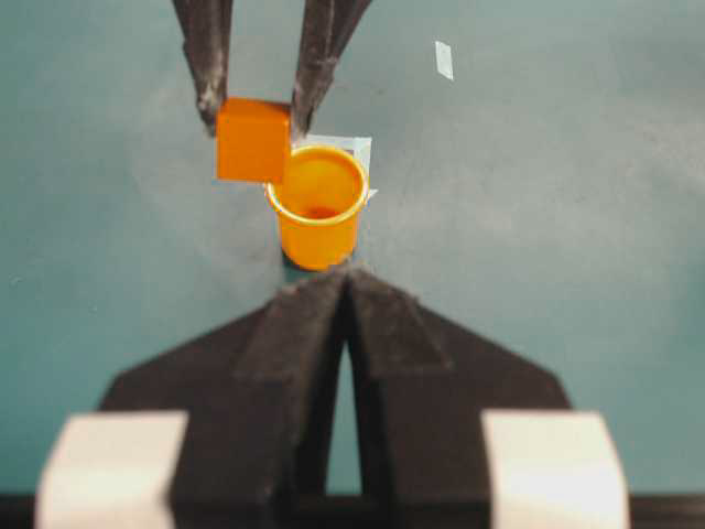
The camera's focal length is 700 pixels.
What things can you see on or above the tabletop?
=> A cup, a block, pieces of tape and two grippers
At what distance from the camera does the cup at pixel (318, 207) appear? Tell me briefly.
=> Maybe 44.5 cm.
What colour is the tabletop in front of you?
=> The tabletop is a bluish green.
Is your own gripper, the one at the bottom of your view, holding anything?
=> No, its fingers look closed with nothing held between them.
